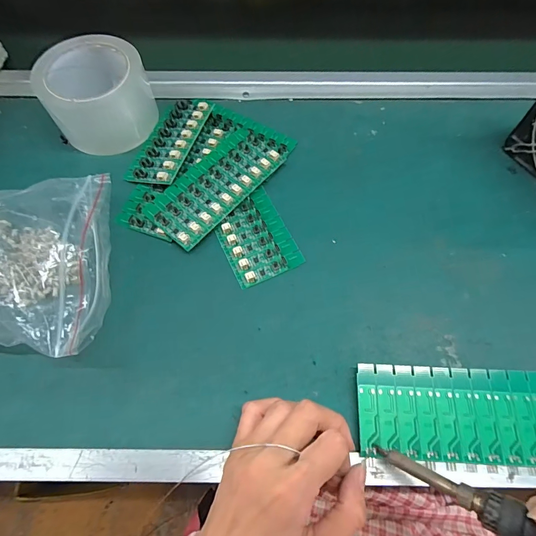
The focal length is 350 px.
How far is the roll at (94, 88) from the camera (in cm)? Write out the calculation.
Endpoints: (34, 95), (153, 95)
Actual size ≈ 12.5 cm
Size in the image = 153 − 34 = 119 px
Distance = focal length × actual size / size in the image = 350 × 12.5 / 119 = 36.8 cm
